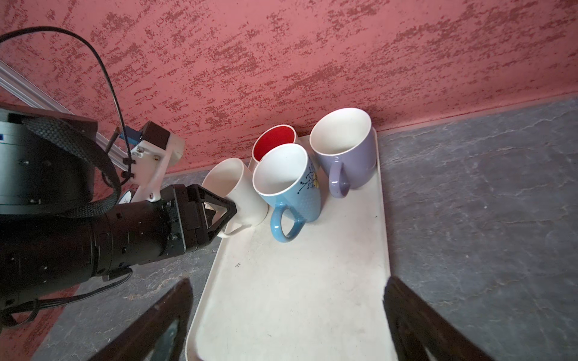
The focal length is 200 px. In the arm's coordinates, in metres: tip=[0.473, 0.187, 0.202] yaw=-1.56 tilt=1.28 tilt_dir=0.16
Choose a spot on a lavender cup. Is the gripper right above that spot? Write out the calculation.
Lavender cup: pixel (342, 138)
Going straight down, the gripper lands at: (362, 343)
Offset right in the picture ~ 0.044 m, ignoring height (the point only appears left of the landing spot because of the viewpoint)
Offset up in the picture ~ 0.236 m
Picture right, in the arm's axes = (cos(yaw), sin(yaw)) = (cos(-1.56), sin(-1.56)) = (0.011, -1.000)
Picture up, in the arm's axes = (-sin(yaw), cos(yaw)) = (1.000, 0.011)
Move = offset right * picture right + offset up * picture up = 0.044 * (0.011, -1.000) + 0.236 * (1.000, 0.011) = (0.236, -0.041) m
Goal = tip + move = (0.473, 0.187) + (0.236, -0.041) = (0.709, 0.146) m
Distance to move = sqrt(0.236**2 + (-0.041)**2) = 0.240 m
Lined up (within 0.02 m)? 0.240 >= 0.02, so no
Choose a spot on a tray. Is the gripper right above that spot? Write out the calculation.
Tray: pixel (290, 302)
Going straight down, the gripper lands at: (362, 343)
Offset right in the picture ~ -0.082 m
Offset up in the picture ~ 0.045 m
Picture right, in the arm's axes = (cos(yaw), sin(yaw)) = (cos(-1.56), sin(-1.56)) = (0.011, -1.000)
Picture up, in the arm's axes = (-sin(yaw), cos(yaw)) = (1.000, 0.011)
Move = offset right * picture right + offset up * picture up = -0.082 * (0.011, -1.000) + 0.045 * (1.000, 0.011) = (0.044, 0.082) m
Goal = tip + move = (0.473, 0.187) + (0.044, 0.082) = (0.517, 0.269) m
Distance to move = sqrt(0.044**2 + 0.082**2) = 0.093 m
Lined up (within 0.02 m)? 0.093 >= 0.02, so no
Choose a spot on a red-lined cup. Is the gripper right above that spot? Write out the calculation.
Red-lined cup: pixel (281, 134)
Going straight down, the gripper lands at: (362, 343)
Offset right in the picture ~ -0.054 m
Offset up in the picture ~ 0.282 m
Picture right, in the arm's axes = (cos(yaw), sin(yaw)) = (cos(-1.56), sin(-1.56)) = (0.011, -1.000)
Picture up, in the arm's axes = (-sin(yaw), cos(yaw)) = (1.000, 0.011)
Move = offset right * picture right + offset up * picture up = -0.054 * (0.011, -1.000) + 0.282 * (1.000, 0.011) = (0.281, 0.057) m
Goal = tip + move = (0.473, 0.187) + (0.281, 0.057) = (0.754, 0.244) m
Distance to move = sqrt(0.281**2 + 0.057**2) = 0.287 m
Lined up (within 0.02 m)? 0.287 >= 0.02, so no
